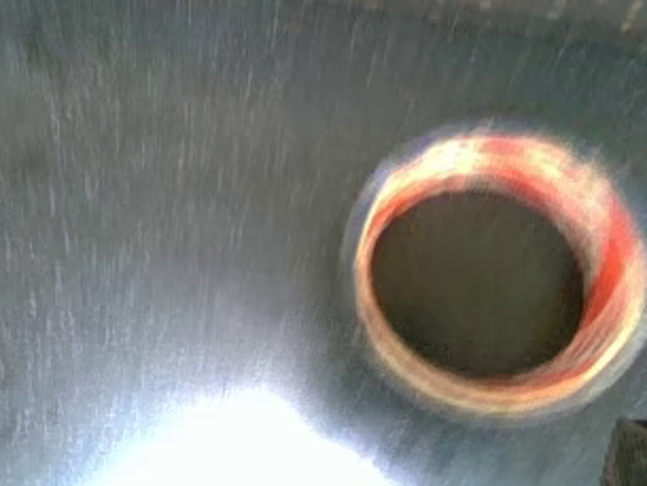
Of the spot at pixel (607, 349) and the spot at pixel (196, 66), nearest the camera position is the spot at pixel (607, 349).
The spot at pixel (113, 266) is at a depth of 11.0 inches.
The spot at pixel (240, 338) lies at a distance from the spot at pixel (196, 66) of about 4.6 inches.
From where the picture was taken, the spot at pixel (240, 338) is about 10.6 inches away.
